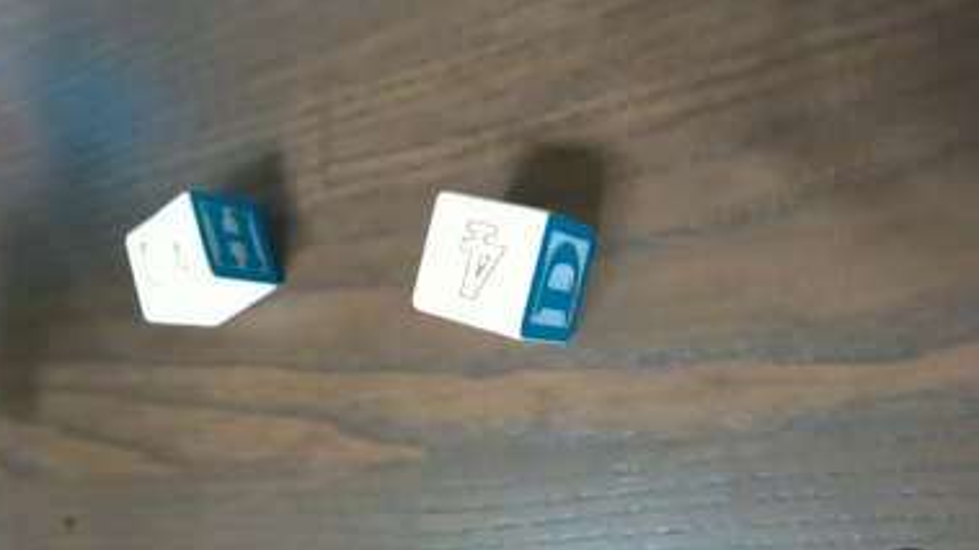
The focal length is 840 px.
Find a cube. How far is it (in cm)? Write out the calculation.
Position in the image: (200, 249)
Opposite edges: (135, 275), (271, 241)
Span in pixels = sqrt((271 - 135)**2 + (275 - 241)**2) = 140 px
Physical span ~ 4.2 cm
Depth = focal length * physical span / span in pixels = 840 * 4.2 / 140 = 25.2 cm
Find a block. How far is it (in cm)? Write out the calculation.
Position in the image: (504, 254)
Opposite edges: (424, 248), (584, 288)
Span in pixels = sqrt((584 - 424)**2 + (288 - 248)**2) = 165 px
Physical span ~ 4.1 cm
Depth = focal length * physical span / span in pixels = 840 * 4.1 / 165 = 20.9 cm
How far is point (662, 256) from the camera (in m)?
0.203
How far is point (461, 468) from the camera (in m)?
0.228
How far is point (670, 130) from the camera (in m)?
0.204
